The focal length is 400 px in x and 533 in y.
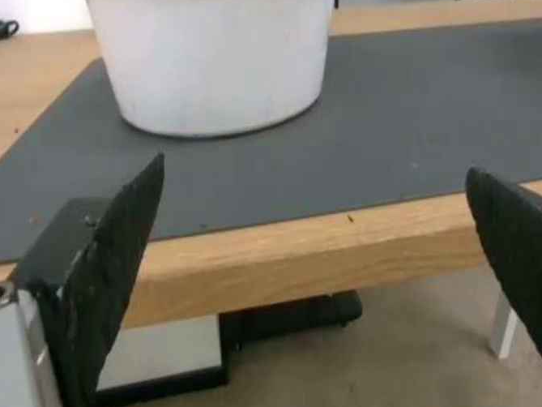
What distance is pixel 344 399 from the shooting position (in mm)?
1088

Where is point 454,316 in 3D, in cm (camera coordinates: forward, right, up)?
(127.9, 59.9, -27.6)

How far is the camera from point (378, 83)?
394mm

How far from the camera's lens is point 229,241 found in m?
0.216

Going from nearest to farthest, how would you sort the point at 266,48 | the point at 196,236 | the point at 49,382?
the point at 49,382, the point at 196,236, the point at 266,48

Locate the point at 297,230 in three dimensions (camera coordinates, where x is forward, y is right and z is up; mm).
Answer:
(220, 15, -11)

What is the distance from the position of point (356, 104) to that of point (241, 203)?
0.531 ft

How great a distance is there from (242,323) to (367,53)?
91.8 centimetres

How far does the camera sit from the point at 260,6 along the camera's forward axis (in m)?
0.273

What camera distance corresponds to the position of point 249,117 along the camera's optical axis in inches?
12.27

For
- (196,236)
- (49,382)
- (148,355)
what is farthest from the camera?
(148,355)

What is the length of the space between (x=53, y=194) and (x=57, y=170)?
0.105 ft

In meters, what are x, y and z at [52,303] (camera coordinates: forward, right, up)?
(0.079, -0.043, -0.015)

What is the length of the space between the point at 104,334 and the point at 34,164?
9.74 inches

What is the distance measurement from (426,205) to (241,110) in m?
0.149

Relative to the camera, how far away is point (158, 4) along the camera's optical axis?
10.36 inches

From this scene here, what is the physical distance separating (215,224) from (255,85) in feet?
0.359

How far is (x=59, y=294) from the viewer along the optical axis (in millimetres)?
79

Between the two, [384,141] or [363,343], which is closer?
[384,141]

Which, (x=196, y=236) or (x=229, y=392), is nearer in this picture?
(x=196, y=236)

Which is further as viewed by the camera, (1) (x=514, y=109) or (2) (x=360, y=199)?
(1) (x=514, y=109)

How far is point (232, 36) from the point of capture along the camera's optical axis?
0.276 metres

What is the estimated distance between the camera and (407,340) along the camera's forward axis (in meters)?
1.220
